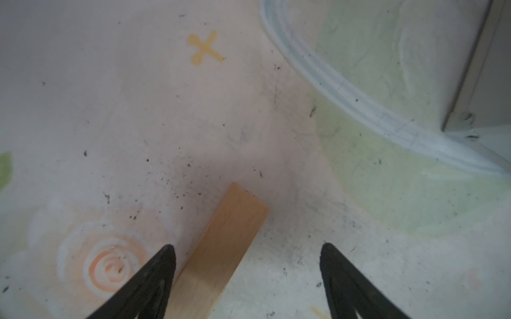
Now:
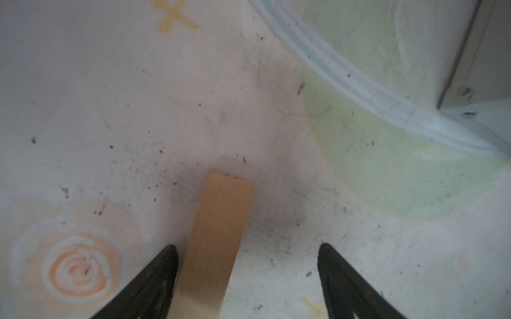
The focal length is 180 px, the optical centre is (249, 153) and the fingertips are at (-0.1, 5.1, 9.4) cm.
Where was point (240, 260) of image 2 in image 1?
[255, 267]
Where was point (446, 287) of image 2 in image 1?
[457, 307]
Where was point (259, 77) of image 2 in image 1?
[276, 101]
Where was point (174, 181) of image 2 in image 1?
[199, 191]
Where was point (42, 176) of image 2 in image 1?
[89, 183]
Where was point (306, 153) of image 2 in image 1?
[318, 170]
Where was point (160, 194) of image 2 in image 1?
[186, 203]
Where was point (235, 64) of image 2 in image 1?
[255, 90]
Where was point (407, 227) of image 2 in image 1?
[415, 243]
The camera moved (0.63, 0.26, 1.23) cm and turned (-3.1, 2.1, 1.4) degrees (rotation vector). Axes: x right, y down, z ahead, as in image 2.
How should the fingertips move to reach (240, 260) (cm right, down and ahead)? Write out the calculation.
In image 1: (255, 267)
Lens distortion: small
With the camera's turn undone = (255, 267) rotated by (3.1, -2.1, -1.4) degrees = (251, 254)
Disparity in x = 251 - 240 = 11 px
Pixels from centre = 251 - 249 = 2 px
Depth = (focal length * move right - pixels from centre * move ahead) / disparity = (180 * 0.63 - 2 * 1.23) / 11 = (113.4 - 2.46) / 11 = 110.94 / 11 = 10.1 cm
Right of the camera ≈ -0.5 cm
Down from the camera ≈ 5.7 cm
From the fingertips = (right, down, depth) - fingertips = (-0.5, 5.7, 10.1) - (-0.1, 5.1, 9.4) = (-0.4, 0.6, 0.7) cm
Would the fingertips close on that exact spot? yes
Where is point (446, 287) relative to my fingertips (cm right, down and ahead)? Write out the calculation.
In image 1: (457, 307)
Lens distortion: small
With the camera's turn undone = (457, 307) rotated by (3.1, -2.1, -1.4) degrees = (437, 281)
Disparity in x = 437 - 446 = -9 px, too small to triangulate
Depth by eye ≈ 13.2 cm
Right of the camera ≈ 14.5 cm
Down from the camera ≈ 9.2 cm
From the fingertips = (right, down, depth) - fingertips = (14.5, 9.2, 13.2) - (-0.1, 5.1, 9.4) = (14.6, 4.1, 3.8) cm
Would the fingertips close on that exact spot? no
